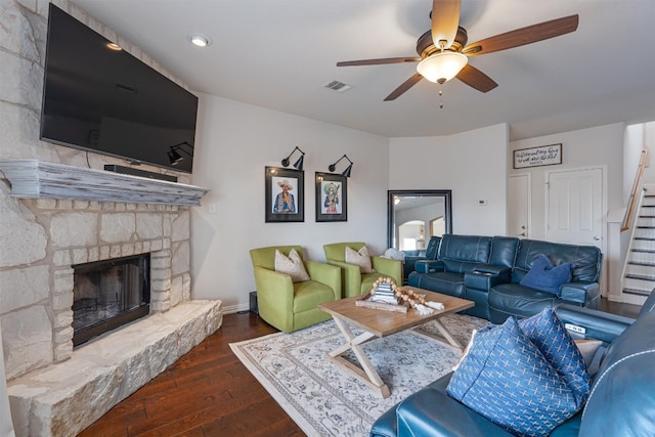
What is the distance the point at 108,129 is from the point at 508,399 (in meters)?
2.76

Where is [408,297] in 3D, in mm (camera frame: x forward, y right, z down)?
(2512, 698, 676)

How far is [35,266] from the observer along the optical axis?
1.80 m

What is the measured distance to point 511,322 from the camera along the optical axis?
1023mm

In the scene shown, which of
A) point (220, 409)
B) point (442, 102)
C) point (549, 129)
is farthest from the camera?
point (549, 129)

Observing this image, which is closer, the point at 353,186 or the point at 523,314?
the point at 523,314

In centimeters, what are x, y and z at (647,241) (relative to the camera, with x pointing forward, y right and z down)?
(454, 496, 35)

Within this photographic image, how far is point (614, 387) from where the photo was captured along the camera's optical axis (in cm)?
67

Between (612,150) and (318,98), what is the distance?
4512 mm

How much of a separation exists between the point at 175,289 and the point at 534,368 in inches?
119

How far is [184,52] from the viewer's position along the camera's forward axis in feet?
8.43

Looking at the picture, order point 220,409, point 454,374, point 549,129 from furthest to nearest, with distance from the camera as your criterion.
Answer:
point 549,129 → point 220,409 → point 454,374

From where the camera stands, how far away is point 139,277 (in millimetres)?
2750

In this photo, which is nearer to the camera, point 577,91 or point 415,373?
point 415,373

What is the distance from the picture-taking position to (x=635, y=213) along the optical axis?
4805 mm

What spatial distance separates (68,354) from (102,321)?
1.21 feet

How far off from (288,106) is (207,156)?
3.99ft

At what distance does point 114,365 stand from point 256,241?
211 centimetres

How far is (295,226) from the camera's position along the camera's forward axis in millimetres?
4172

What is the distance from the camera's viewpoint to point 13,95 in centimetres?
171

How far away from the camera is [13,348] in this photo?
170 centimetres

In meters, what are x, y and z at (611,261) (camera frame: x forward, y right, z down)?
(4.39, 4.26, 0.64)

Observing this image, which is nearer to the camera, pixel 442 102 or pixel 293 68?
pixel 293 68
